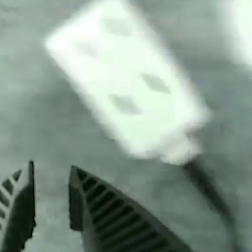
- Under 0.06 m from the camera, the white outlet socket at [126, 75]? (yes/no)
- No
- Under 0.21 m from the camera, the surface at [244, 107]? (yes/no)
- Yes
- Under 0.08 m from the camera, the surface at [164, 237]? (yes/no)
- No
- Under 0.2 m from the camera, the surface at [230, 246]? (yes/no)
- Yes
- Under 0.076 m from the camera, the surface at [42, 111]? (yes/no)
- No
